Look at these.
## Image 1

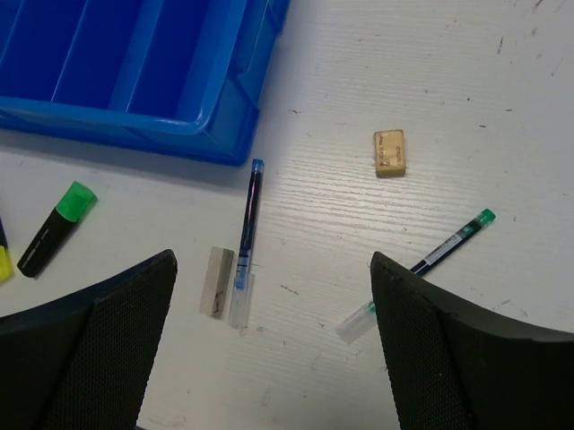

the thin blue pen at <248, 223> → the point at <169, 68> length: 17 centimetres
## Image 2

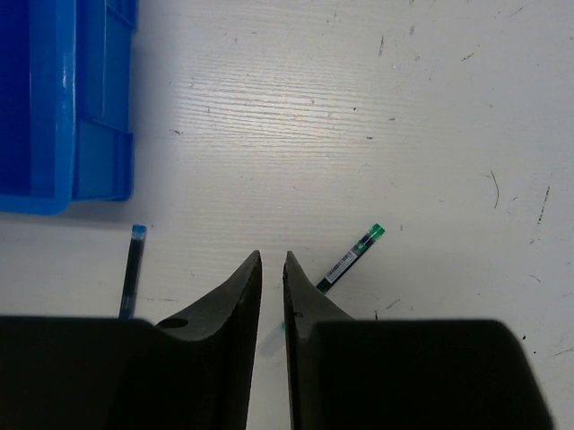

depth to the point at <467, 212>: 27 centimetres
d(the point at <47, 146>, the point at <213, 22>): 17 centimetres
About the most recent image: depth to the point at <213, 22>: 27 centimetres
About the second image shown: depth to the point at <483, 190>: 27 centimetres
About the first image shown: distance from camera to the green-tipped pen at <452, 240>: 25 centimetres
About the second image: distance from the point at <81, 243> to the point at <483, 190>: 33 centimetres
